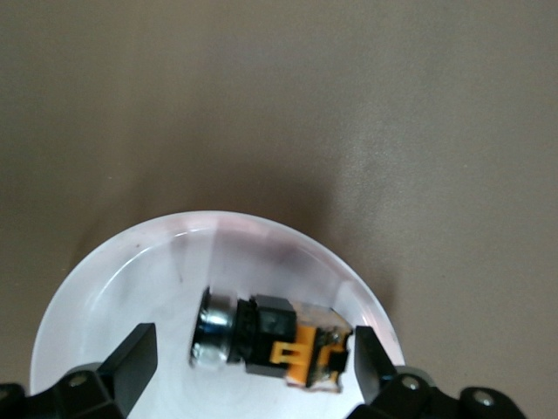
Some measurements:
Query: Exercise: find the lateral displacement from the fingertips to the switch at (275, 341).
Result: 0.8 cm to the right
